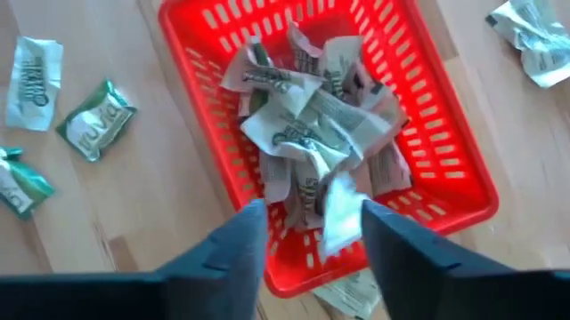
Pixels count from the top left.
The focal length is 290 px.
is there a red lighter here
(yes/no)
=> No
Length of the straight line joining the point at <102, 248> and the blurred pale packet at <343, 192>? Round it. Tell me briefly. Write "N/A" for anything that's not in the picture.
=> I'd say 7 in.
